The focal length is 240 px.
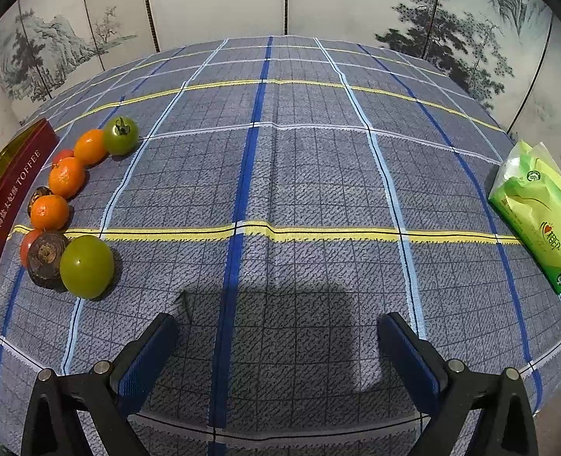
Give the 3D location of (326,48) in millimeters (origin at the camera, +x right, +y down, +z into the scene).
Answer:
(92, -358, 371)

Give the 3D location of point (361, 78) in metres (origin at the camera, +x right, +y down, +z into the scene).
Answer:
(0.114, -0.213, 0.277)

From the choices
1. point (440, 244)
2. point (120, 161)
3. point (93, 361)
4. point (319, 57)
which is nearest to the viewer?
point (93, 361)

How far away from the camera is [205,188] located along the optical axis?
154 mm

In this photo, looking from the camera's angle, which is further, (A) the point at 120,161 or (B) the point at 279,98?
(B) the point at 279,98

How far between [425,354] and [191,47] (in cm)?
63.7

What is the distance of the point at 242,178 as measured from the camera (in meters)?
0.156

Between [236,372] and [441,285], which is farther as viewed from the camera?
[441,285]

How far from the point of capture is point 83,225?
0.139 metres

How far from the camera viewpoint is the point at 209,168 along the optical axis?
165 millimetres

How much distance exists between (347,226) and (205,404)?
12.2 cm

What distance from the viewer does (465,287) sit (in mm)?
114

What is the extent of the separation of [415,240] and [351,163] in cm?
7.3

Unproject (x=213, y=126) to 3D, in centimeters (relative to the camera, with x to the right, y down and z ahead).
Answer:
(-6.1, -9.3, 19.8)

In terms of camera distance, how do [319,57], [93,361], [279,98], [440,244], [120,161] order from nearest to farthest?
[93,361] < [440,244] < [120,161] < [279,98] < [319,57]

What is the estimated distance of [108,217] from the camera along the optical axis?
14.2 centimetres

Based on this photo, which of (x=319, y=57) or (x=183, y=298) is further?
(x=319, y=57)

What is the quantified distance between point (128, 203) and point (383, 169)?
19.0cm

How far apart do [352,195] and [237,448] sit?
158 mm

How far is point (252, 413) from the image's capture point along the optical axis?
8.2 centimetres

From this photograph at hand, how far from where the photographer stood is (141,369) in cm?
6.3

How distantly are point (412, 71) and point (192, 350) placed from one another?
1.754 feet

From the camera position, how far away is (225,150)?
0.575 ft
